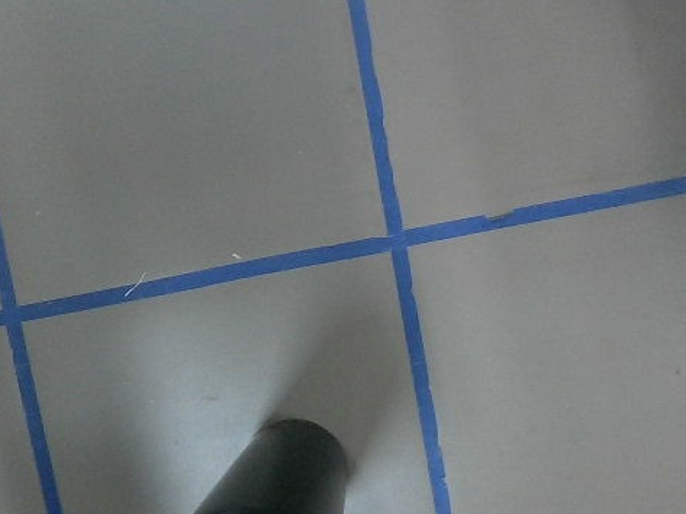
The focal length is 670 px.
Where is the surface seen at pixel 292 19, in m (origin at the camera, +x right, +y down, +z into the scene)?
(-0.030, -0.140, 0.403)

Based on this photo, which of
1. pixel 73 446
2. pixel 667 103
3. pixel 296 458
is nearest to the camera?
pixel 296 458

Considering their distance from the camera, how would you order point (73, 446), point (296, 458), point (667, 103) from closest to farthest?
point (296, 458)
point (667, 103)
point (73, 446)

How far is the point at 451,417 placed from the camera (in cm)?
40.4

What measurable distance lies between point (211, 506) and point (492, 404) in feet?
0.615

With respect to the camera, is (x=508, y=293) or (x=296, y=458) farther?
(x=508, y=293)

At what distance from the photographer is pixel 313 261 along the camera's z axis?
1.333 feet

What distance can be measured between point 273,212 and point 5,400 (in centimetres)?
20.6

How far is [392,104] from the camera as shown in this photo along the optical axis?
40.0 centimetres

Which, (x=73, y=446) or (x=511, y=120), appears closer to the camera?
(x=511, y=120)

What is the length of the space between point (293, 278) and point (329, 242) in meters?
0.031

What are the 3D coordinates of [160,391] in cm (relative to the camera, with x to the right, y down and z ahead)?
(-11.3, 8.3, 41.6)

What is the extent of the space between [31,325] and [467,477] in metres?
0.285

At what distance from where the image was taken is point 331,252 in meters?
0.405

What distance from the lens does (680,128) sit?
1.272 ft

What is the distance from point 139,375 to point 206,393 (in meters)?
0.043

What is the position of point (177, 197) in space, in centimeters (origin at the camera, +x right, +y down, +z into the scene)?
(-9.9, -3.6, 41.1)

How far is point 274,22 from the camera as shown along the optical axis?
1.323 feet

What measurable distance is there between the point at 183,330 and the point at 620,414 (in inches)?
10.67

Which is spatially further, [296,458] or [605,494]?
[605,494]

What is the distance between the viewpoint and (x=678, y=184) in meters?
0.389

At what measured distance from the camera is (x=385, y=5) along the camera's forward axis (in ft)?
1.306

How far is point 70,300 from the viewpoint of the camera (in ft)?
1.373
